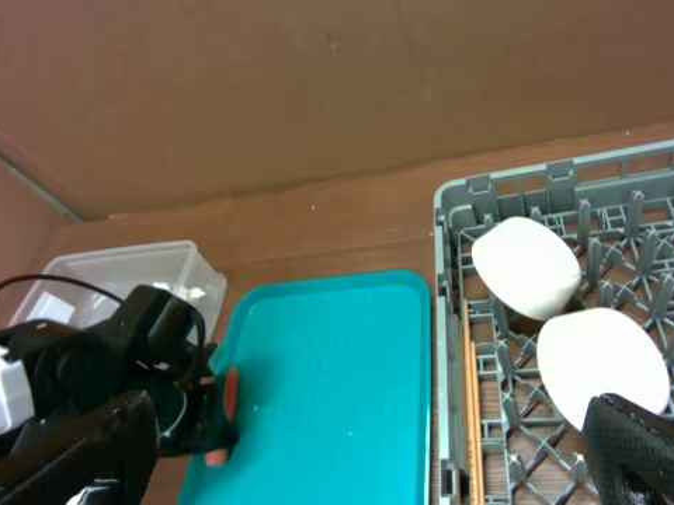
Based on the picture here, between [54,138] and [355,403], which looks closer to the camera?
[355,403]

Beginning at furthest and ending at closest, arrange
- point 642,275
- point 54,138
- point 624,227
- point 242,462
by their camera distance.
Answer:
point 54,138
point 242,462
point 624,227
point 642,275

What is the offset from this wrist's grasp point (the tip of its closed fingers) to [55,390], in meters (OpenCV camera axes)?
(-0.227, 0.074, 0.278)

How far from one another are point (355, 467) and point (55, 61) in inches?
28.82

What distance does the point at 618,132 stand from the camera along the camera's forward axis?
0.62 metres

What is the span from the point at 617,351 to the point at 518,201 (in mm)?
236

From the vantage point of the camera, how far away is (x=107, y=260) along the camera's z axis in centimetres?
77.5

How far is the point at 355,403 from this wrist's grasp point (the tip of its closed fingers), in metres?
0.48

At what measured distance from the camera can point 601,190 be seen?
1.705ft

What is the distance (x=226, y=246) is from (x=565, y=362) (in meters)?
0.60

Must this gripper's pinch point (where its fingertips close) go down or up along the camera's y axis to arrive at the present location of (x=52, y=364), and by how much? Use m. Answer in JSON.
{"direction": "down", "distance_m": 0.053}

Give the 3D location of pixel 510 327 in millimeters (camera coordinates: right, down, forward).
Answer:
(202, 87, 517)

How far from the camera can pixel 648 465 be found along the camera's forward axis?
7.1 cm

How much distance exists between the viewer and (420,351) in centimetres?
55.3

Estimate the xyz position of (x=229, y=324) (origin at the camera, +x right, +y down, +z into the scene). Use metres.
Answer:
(-0.157, 0.107, 0.686)

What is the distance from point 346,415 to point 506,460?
0.623 ft

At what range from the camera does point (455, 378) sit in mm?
452

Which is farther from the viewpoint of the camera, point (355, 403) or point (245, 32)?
point (245, 32)

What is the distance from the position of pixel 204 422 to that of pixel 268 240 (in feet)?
1.17

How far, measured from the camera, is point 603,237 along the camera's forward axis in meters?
0.54

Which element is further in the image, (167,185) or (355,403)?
(167,185)

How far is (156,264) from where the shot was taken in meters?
0.76

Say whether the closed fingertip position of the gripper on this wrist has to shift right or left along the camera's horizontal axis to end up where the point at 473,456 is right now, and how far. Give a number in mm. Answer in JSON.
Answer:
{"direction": "right", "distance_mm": 131}

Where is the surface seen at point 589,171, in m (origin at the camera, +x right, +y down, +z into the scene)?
(0.316, -0.101, 0.548)

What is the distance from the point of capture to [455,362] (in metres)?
0.47

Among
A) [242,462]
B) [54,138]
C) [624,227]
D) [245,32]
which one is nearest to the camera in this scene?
[624,227]

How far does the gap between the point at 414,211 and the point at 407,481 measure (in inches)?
14.92
